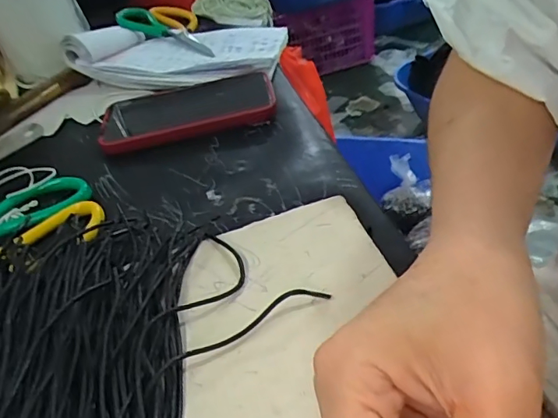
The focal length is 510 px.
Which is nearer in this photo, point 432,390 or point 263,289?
point 432,390

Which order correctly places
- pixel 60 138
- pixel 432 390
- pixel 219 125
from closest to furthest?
pixel 432 390
pixel 219 125
pixel 60 138

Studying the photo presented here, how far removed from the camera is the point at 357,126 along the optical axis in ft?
6.289

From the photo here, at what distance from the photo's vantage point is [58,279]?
0.958ft

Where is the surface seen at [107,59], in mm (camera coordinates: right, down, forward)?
(-187, -162, 552)

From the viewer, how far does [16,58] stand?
606 mm

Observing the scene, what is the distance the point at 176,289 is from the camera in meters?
0.293

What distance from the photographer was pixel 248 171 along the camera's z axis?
16.28 inches

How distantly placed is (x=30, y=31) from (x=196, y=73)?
0.249 meters

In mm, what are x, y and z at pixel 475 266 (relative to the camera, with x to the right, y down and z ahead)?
(65, 19, 168)

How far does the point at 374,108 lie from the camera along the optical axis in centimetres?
204.2

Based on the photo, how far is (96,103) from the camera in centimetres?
53.8

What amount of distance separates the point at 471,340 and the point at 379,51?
2385 millimetres

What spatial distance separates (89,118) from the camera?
52.8 cm

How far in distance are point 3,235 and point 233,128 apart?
0.678 ft

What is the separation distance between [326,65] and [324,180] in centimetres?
197.8

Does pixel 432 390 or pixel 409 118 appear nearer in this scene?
pixel 432 390

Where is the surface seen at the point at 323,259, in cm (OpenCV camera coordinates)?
(2.7, 3.0, 30.1)

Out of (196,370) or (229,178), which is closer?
(196,370)

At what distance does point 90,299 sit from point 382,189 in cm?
116.2

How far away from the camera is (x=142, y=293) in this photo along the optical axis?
28.6 centimetres

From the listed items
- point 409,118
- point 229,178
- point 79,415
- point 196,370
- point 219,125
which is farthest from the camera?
point 409,118

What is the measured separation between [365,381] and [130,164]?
0.350 m
